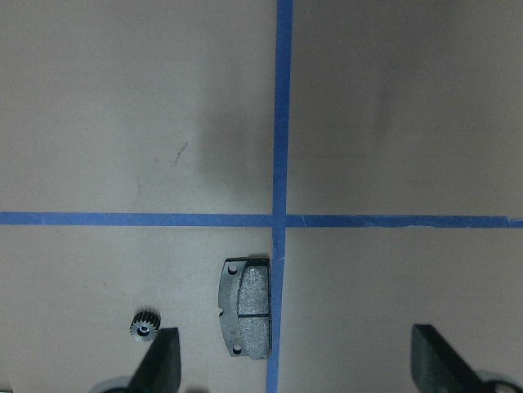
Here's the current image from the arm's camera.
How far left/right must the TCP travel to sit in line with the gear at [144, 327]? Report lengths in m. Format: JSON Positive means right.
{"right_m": -0.109}
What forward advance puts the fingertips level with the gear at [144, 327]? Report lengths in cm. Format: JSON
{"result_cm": 13.7}
